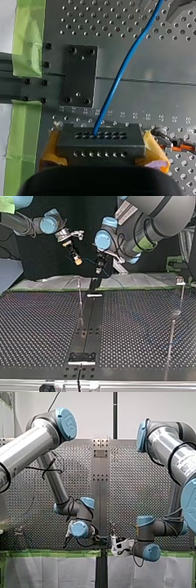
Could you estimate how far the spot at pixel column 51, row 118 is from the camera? roughly 40.3 cm
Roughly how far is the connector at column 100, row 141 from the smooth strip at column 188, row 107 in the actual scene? roughly 29.6 cm
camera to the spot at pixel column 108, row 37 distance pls roughly 39.9 cm
